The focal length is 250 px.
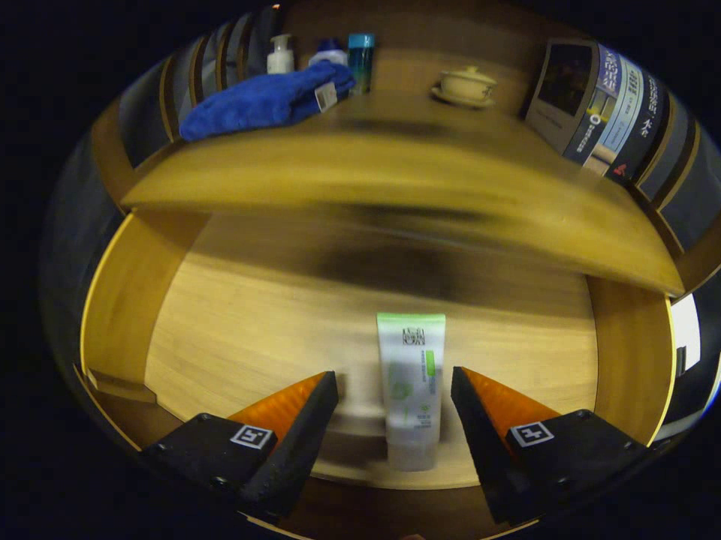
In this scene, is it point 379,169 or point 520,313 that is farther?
point 520,313

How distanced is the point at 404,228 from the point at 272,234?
176 millimetres

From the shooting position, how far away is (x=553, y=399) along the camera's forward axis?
0.456 ft

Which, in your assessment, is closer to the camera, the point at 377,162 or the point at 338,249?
the point at 377,162

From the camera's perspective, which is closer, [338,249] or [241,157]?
[241,157]

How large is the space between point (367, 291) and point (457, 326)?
84 millimetres

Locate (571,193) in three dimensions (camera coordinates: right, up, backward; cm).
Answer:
(16.4, 7.5, -13.2)

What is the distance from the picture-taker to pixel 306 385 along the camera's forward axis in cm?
12.8

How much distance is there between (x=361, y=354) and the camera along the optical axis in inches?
7.25

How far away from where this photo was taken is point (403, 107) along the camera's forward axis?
24.5 centimetres

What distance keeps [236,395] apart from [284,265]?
14.5cm

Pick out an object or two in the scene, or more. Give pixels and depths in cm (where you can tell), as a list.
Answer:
- blue towel [262, 100]
- lidded cup [466, 83]
- tube [410, 391]
- countertop [397, 161]: 15.0 cm
- open drawer [134, 300]

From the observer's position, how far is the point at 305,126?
206mm

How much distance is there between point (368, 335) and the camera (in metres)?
0.191

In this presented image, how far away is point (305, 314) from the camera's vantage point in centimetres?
20.1

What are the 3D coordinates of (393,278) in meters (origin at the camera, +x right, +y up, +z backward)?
(0.029, -0.009, -0.216)

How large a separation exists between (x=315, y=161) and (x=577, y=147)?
0.274m

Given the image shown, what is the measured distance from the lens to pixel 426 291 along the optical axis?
8.16 inches
